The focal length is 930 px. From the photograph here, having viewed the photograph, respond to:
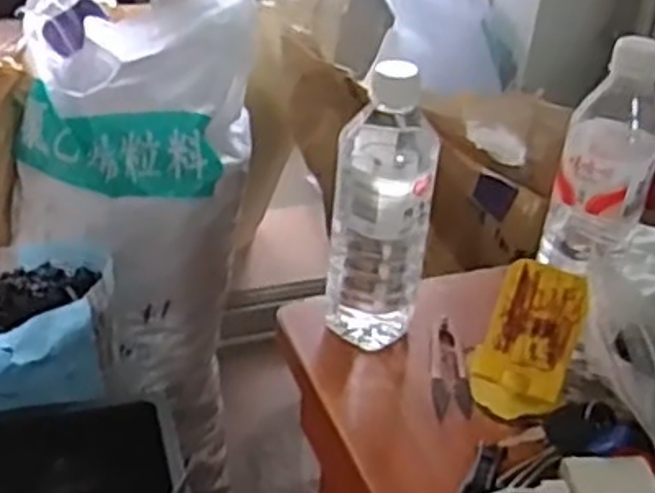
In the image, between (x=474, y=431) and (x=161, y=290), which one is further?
(x=161, y=290)

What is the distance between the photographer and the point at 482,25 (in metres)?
1.87

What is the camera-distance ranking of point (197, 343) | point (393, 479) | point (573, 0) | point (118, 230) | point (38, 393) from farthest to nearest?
point (573, 0) > point (197, 343) > point (118, 230) > point (38, 393) > point (393, 479)

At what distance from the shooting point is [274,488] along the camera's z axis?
116.6cm

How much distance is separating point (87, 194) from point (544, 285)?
28.28 inches

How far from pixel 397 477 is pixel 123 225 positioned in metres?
0.64

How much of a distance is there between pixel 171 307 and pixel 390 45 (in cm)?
77.7

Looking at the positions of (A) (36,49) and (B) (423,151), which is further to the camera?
(A) (36,49)

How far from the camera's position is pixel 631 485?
580 millimetres

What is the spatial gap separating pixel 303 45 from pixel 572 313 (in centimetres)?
73.2

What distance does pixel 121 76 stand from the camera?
1.21 metres

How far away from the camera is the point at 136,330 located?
3.942 ft

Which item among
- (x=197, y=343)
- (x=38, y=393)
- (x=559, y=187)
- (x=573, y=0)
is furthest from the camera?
(x=573, y=0)

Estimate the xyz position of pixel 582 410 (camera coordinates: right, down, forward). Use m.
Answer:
(0.170, 0.110, 0.627)

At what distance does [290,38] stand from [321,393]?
2.315 feet

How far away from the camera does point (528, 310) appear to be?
650 mm

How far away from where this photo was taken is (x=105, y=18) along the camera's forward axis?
1301 mm

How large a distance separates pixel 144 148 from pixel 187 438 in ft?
1.36

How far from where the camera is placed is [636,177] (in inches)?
26.38

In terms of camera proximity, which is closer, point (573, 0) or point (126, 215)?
point (126, 215)

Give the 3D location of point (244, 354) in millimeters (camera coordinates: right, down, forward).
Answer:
(-130, 169, 1452)

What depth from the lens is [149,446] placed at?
104.7 cm

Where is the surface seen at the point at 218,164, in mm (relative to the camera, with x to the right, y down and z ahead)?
(-142, -106, 1210)
